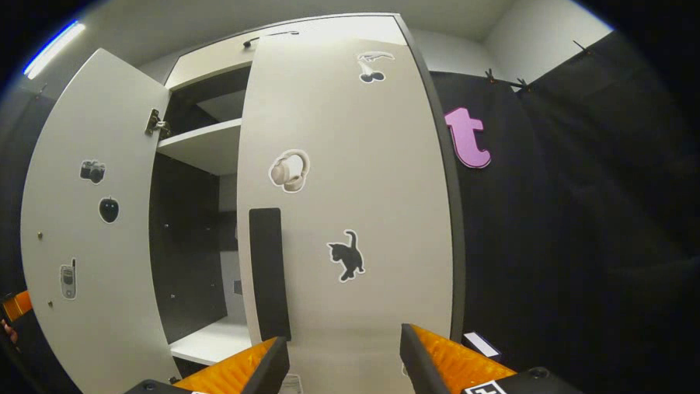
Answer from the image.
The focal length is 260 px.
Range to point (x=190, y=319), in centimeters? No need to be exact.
Estimated at 40 centimeters.
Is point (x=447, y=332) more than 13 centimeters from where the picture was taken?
yes
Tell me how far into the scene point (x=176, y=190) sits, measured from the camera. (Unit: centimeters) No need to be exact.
Maybe 43 centimeters.
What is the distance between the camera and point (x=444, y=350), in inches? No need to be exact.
Maybe 4 inches.
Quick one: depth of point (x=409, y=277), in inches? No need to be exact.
11 inches or so.
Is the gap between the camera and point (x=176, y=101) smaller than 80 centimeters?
yes
